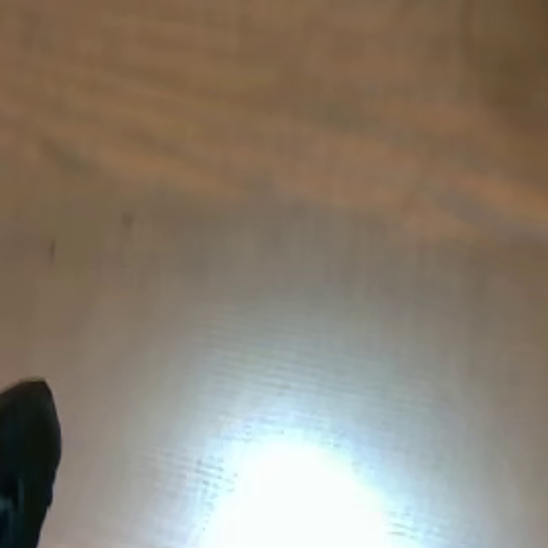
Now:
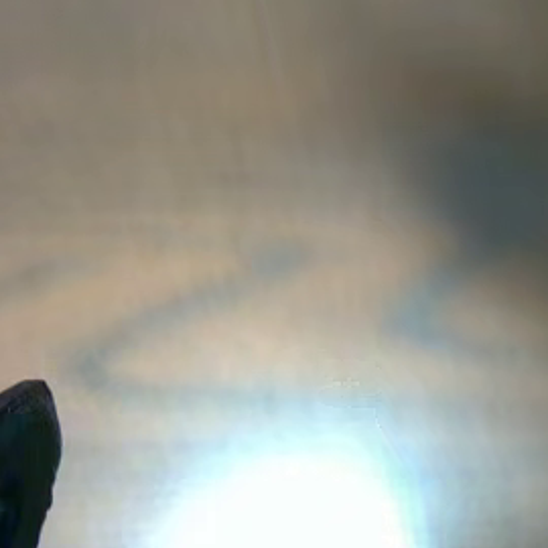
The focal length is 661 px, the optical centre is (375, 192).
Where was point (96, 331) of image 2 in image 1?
out of view
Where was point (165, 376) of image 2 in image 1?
out of view
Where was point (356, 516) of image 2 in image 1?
out of view
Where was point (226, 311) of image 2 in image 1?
out of view
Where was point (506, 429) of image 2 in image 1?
out of view
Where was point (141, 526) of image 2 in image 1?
out of view
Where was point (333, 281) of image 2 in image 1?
out of view
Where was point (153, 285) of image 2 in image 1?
out of view
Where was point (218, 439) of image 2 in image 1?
out of view
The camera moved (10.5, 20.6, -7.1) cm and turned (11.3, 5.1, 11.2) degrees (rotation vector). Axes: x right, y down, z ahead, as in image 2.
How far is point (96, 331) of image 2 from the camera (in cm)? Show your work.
In image 1: out of view, so can't triangulate
Estimated depth: about 28.2 cm
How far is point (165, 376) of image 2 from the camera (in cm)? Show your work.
In image 1: out of view, so can't triangulate
Estimated depth: about 27.4 cm
